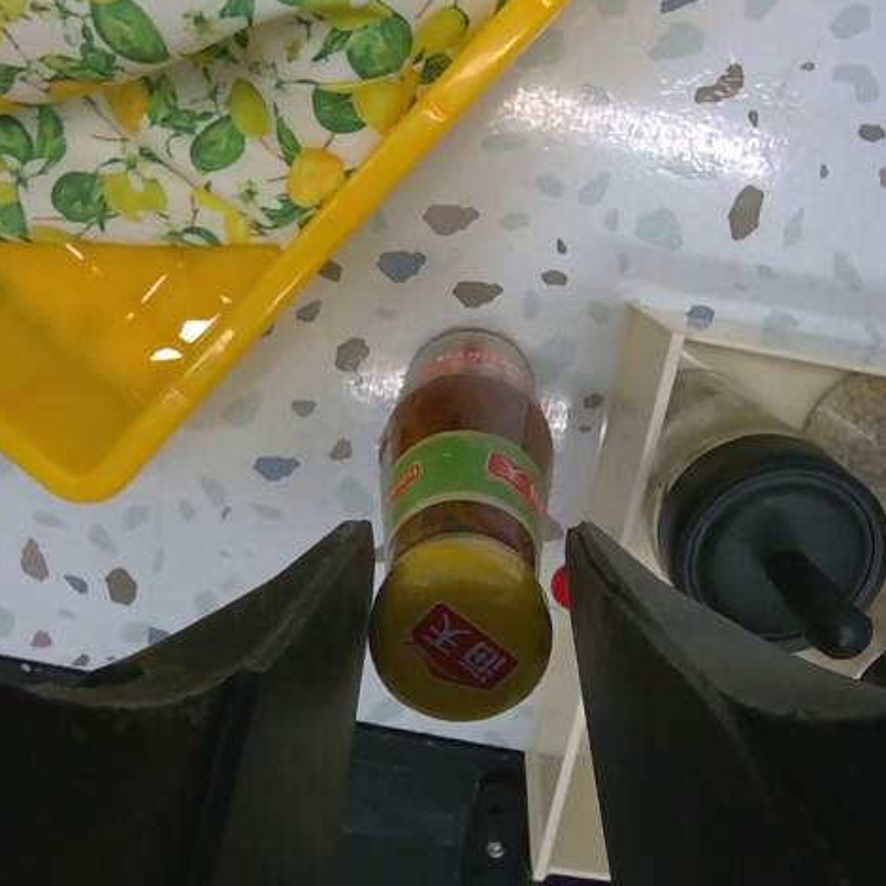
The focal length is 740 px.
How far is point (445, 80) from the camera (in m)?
0.217
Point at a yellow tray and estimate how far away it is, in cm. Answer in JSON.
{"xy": [70, 353], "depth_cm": 29.9}
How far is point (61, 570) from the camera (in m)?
0.339
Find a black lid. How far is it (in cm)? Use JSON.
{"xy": [762, 494], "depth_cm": 20.4}
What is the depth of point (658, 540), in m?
0.228
